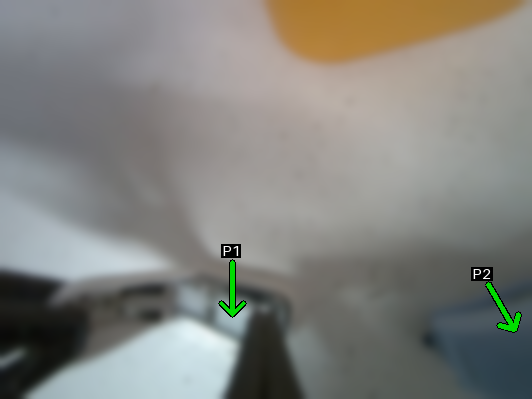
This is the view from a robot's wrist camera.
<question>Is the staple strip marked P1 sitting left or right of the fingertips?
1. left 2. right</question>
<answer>1.</answer>
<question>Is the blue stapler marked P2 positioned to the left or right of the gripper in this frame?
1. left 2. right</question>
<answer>2.</answer>
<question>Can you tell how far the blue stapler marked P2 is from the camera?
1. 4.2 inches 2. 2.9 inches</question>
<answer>2.</answer>
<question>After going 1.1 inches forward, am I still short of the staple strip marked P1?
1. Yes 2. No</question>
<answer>2.</answer>
